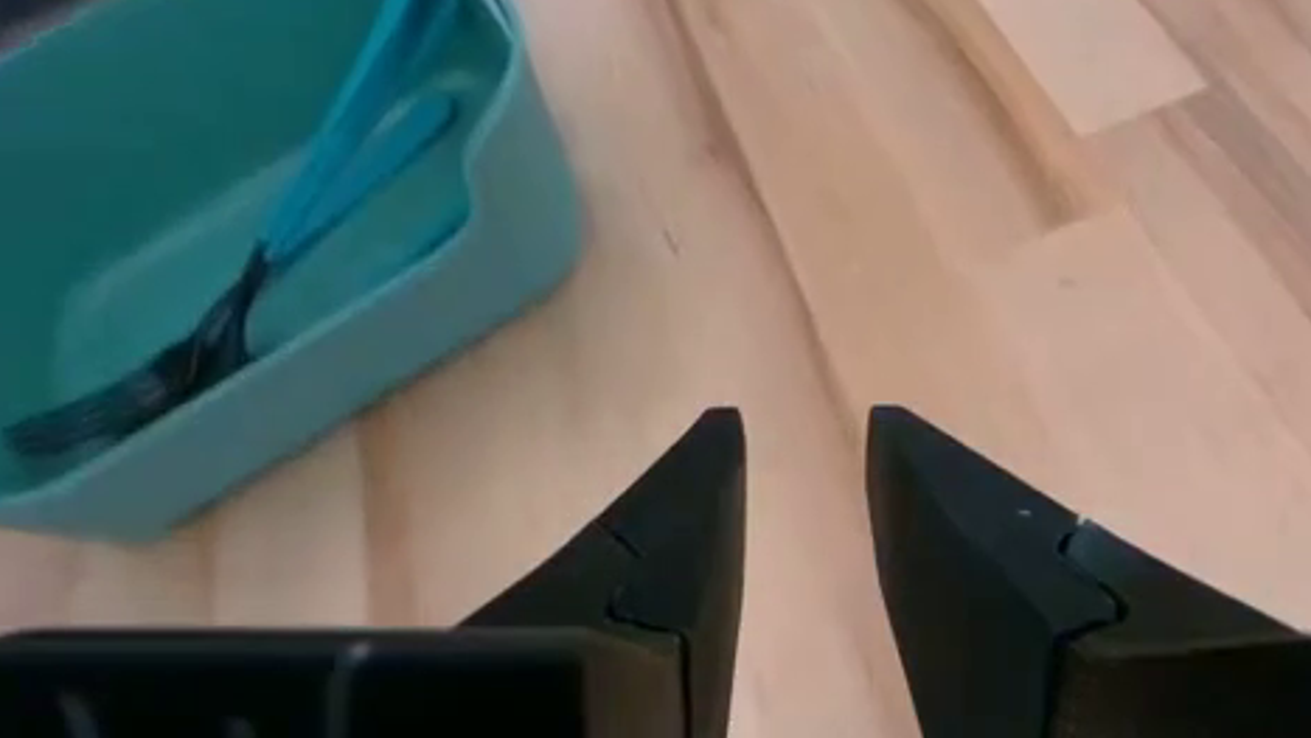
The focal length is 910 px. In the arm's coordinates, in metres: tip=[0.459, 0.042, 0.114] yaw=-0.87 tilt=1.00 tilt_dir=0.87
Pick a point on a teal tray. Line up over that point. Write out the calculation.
Teal tray: at (54, 197)
Where the gripper would land: (910, 664)
Error right in the picture ≈ -0.264 m
Error up in the picture ≈ 0.151 m
Picture right, in the arm's axes = (cos(yaw), sin(yaw)) = (cos(-0.87), sin(-0.87)) = (0.645, -0.764)
Picture up, in the arm's axes = (-sin(yaw), cos(yaw)) = (0.764, 0.645)
Move = error right * picture right + error up * picture up = -0.264 * (0.645, -0.764) + 0.151 * (0.764, 0.645) = (-0.055, 0.299) m
Goal = tip + move = (0.459, 0.042) + (-0.055, 0.299) = (0.404, 0.341) m
Distance to move = sqrt((-0.055)^2 + 0.299^2) = 0.304 m
Lined up before moving (within 0.02 m)? 0.304 >= 0.02, so no
